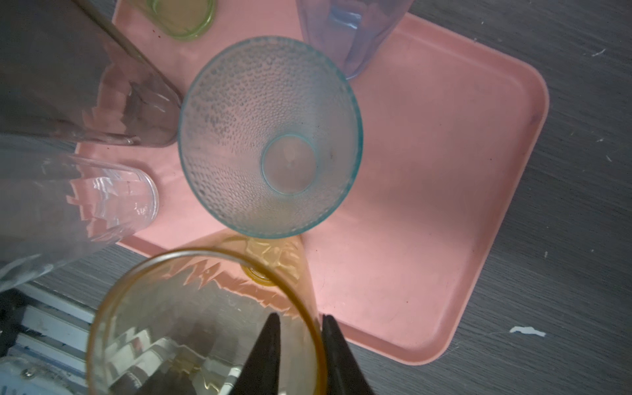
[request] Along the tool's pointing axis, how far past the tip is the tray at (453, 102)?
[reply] about 6.0 inches
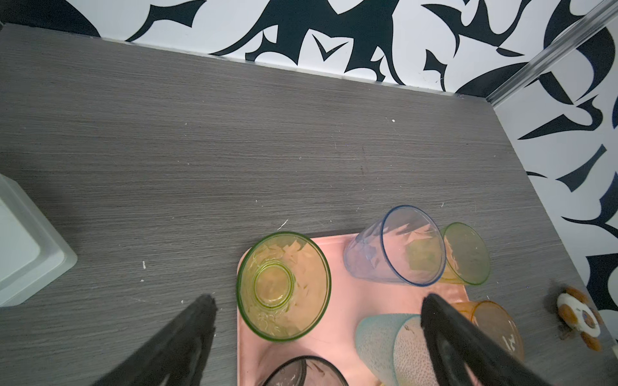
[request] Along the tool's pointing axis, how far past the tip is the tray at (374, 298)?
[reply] about 6.7 inches
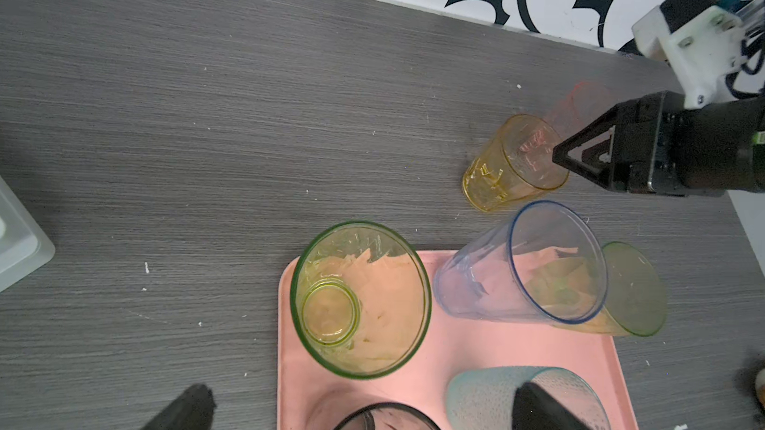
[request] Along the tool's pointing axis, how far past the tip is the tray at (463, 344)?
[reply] about 7.2 inches
